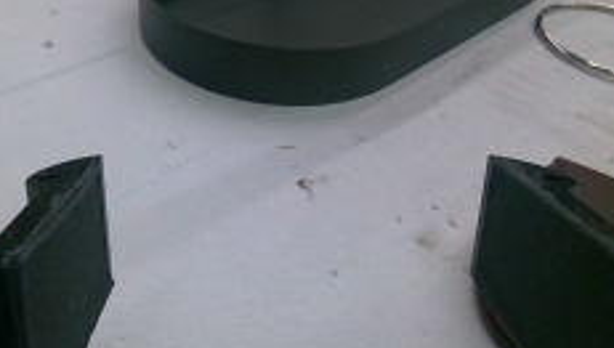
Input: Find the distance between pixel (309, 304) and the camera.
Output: 19 cm, roughly.
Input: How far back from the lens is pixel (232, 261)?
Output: Approximately 20 cm.
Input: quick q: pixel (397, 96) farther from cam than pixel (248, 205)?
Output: Yep
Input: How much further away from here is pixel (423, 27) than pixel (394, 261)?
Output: by 8 cm
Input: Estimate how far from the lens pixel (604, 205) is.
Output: About 22 cm from the camera.
